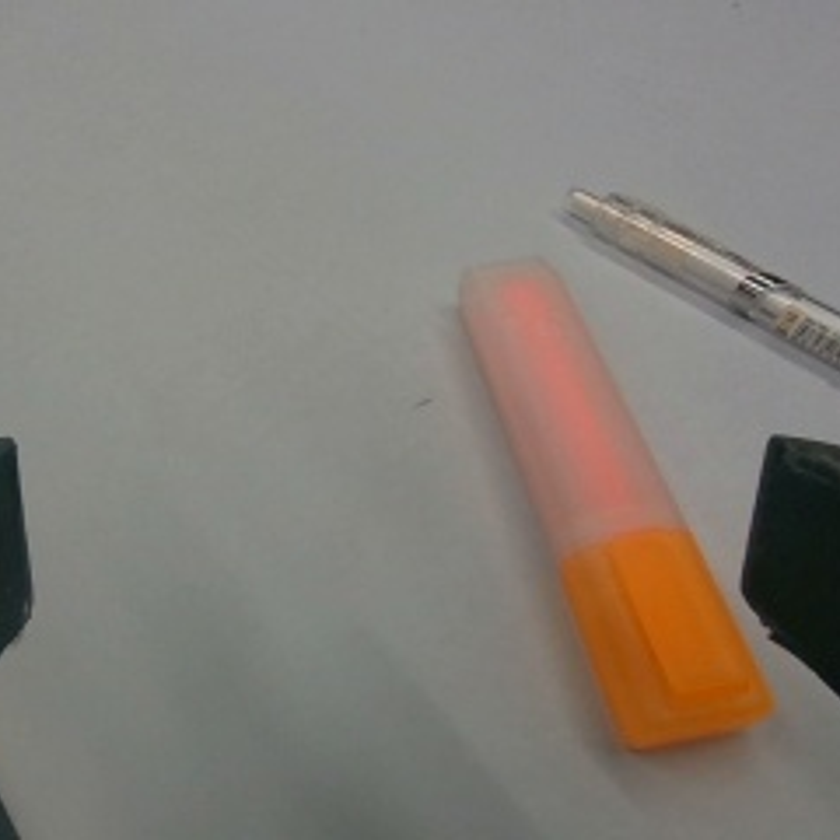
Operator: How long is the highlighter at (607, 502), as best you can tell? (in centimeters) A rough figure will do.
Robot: 11 centimetres.
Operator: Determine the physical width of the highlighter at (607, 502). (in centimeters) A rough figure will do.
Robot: 3 centimetres.
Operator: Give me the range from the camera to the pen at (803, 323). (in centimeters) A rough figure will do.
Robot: 19 centimetres.
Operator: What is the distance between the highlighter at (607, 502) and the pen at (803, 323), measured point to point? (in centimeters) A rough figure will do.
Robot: 8 centimetres.
